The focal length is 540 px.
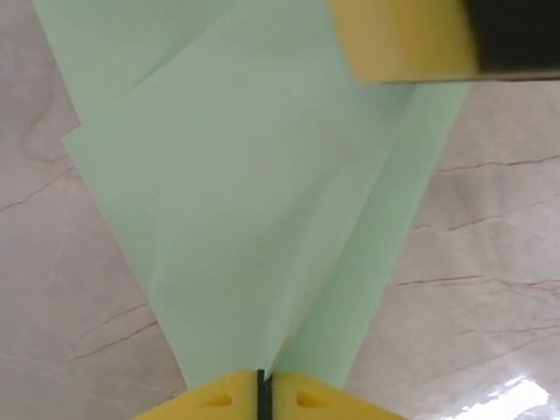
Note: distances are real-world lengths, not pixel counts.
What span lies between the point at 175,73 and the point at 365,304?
0.060 metres

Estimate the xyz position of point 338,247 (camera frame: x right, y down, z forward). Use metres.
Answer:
(0.012, 0.007, 0.108)

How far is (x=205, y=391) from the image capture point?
0.263 feet

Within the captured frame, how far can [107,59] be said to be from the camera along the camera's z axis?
105mm

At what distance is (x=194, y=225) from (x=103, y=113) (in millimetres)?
29

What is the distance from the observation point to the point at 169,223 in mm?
105

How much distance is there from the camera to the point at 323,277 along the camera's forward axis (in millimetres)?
108

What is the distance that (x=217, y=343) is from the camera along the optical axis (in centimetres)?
10.7

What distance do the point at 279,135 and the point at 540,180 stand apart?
2.21 inches

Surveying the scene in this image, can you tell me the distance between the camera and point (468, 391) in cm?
11.2

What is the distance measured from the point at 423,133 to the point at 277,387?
0.060 metres

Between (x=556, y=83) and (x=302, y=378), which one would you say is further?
(x=556, y=83)

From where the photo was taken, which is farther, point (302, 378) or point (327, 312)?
point (327, 312)

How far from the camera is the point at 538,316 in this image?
0.114 meters

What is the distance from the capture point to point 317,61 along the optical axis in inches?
4.17

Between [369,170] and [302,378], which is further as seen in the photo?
[369,170]

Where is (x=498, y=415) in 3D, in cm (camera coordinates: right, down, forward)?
(4.5, 4.2, 11.2)

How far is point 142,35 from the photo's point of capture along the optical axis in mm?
105

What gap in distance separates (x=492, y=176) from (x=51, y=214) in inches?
3.54

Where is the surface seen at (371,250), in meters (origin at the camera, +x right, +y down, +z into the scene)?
(0.018, 0.008, 0.110)
